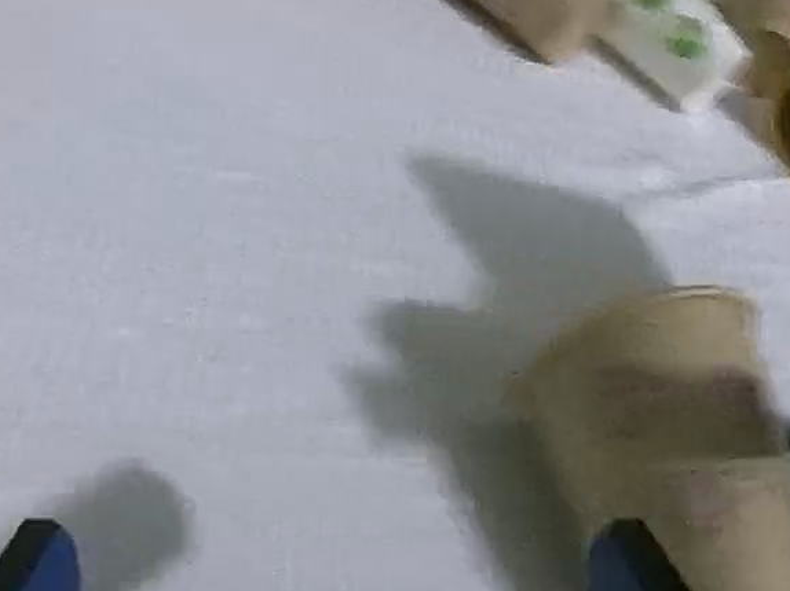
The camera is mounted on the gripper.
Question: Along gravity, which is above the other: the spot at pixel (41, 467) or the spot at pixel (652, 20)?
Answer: The spot at pixel (652, 20)

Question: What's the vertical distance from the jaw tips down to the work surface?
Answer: 2.4 inches

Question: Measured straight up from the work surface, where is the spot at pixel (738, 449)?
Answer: 2.3 inches

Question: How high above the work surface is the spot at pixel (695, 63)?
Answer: 1.4 inches

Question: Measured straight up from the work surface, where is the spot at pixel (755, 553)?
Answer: 2.0 inches

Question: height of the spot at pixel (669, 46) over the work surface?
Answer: 1.4 inches

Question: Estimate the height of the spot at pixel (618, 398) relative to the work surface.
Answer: 1.9 inches

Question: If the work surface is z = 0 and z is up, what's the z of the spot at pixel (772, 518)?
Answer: 2.2 inches

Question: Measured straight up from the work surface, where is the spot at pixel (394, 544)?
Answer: 0.0 inches

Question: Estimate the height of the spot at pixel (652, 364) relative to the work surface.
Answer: 2.3 inches

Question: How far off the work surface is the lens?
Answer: 6.9 inches

